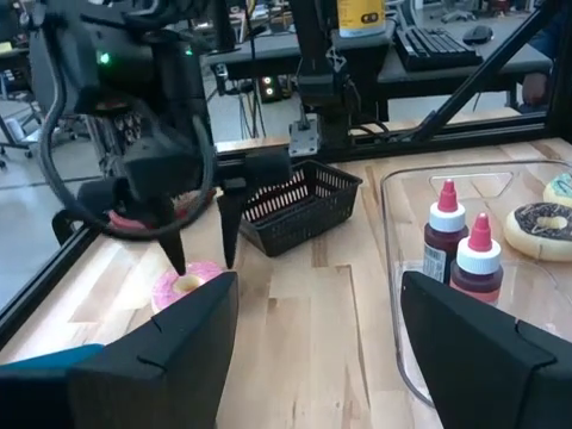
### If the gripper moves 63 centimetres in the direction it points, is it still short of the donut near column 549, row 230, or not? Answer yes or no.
No

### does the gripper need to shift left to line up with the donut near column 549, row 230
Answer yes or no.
No

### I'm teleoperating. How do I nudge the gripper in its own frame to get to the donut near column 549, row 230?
Right 24.9 centimetres, down 8.6 centimetres and forward 25.6 centimetres

